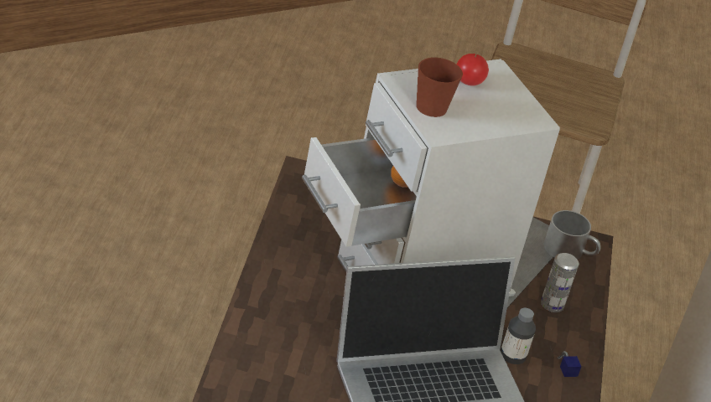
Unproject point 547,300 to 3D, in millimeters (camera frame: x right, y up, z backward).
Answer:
(416, -216, -3323)

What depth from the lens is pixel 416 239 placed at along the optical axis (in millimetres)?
3050

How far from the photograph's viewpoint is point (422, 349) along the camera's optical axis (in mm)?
3140

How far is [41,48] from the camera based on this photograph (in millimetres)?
5446

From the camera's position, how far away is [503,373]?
314.4 cm

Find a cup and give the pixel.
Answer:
(437, 85)

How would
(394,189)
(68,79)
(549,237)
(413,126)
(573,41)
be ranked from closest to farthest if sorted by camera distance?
(413,126) → (394,189) → (549,237) → (68,79) → (573,41)

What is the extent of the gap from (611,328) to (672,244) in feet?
1.769

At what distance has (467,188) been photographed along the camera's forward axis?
3.017 metres

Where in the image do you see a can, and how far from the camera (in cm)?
(559, 282), 328.1 cm

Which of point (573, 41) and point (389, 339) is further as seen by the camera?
point (573, 41)

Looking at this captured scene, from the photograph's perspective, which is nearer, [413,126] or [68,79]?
[413,126]

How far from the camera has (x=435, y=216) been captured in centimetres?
303.1

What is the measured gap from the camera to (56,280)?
178.45 inches

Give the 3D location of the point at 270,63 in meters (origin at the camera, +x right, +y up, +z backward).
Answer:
(-0.313, 0.507, -5.616)

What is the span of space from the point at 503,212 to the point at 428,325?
0.906 feet

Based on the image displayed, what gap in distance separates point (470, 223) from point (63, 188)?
2128mm

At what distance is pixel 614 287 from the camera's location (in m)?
4.934

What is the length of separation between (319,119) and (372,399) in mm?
2468
